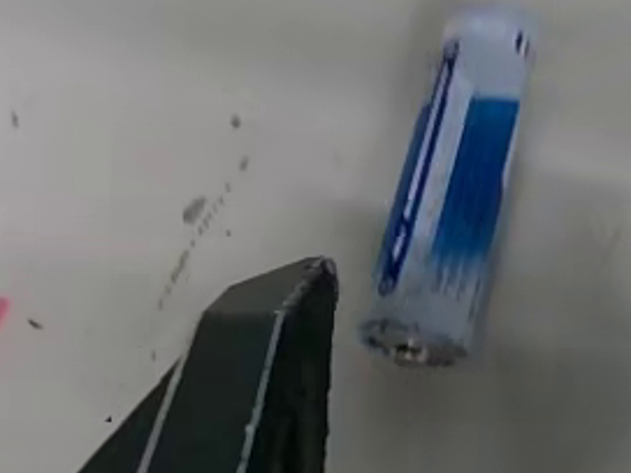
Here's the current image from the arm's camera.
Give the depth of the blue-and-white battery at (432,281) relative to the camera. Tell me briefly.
Its depth is about 11.2 cm.

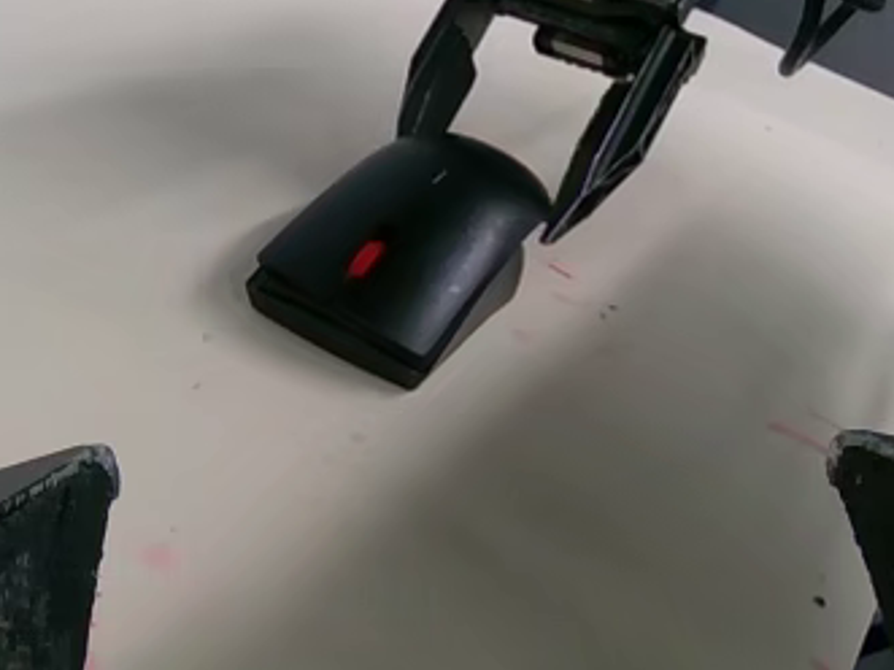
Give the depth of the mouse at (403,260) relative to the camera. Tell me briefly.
Its depth is about 29.6 cm.

